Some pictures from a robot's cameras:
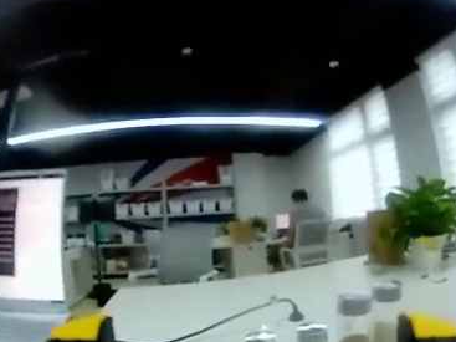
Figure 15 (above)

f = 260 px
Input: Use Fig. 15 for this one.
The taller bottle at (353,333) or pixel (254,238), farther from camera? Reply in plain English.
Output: pixel (254,238)
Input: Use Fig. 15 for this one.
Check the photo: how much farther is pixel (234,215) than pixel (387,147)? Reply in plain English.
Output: Approximately 2.26 m.
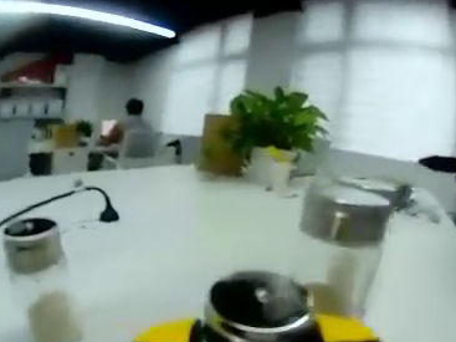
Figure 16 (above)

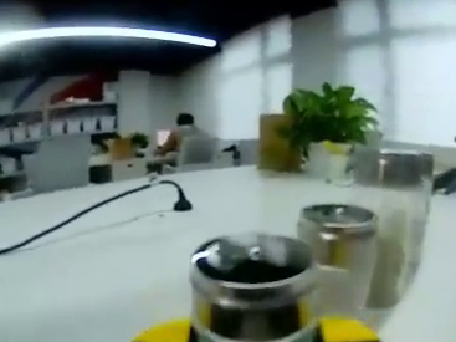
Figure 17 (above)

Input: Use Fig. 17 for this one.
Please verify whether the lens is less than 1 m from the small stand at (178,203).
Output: yes
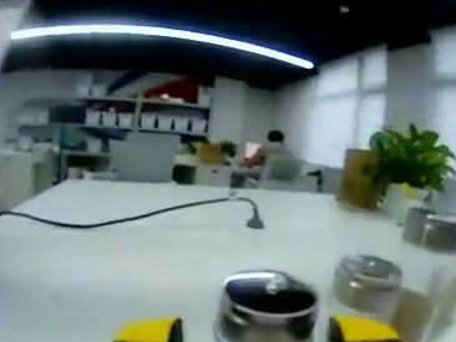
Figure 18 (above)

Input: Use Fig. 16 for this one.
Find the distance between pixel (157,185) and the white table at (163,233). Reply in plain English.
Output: Roughly 0.42 m.
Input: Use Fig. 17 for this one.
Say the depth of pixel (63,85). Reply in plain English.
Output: The camera is 4.11 m from pixel (63,85).
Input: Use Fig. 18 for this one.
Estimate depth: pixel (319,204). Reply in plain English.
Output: About 0.97 m from the camera.
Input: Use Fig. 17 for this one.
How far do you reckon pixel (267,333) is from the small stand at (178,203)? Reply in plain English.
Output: ~0.44 m
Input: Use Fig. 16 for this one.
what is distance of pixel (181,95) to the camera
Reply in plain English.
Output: Roughly 4.03 m.
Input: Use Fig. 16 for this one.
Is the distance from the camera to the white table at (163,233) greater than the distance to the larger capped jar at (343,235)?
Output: yes
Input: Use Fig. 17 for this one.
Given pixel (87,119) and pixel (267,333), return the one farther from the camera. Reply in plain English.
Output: Pixel (87,119), it's more distant.
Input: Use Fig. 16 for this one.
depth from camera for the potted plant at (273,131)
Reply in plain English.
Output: Depth: 0.91 m.
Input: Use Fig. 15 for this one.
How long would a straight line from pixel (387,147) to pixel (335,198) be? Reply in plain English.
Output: Somewhere around 1.48 m.
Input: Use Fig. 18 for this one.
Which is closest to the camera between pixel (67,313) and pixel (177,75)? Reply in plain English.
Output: Pixel (67,313) is nearer.
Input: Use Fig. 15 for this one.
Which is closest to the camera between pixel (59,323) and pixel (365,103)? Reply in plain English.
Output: It's pixel (59,323).
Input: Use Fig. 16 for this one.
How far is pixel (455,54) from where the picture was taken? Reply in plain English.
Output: Pixel (455,54) sits about 1.50 m away.
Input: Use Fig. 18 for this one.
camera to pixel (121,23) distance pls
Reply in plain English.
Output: Pixel (121,23) sits about 3.02 m away.
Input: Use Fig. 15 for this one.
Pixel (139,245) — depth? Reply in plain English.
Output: It's roughly 4.73 m from the lens.
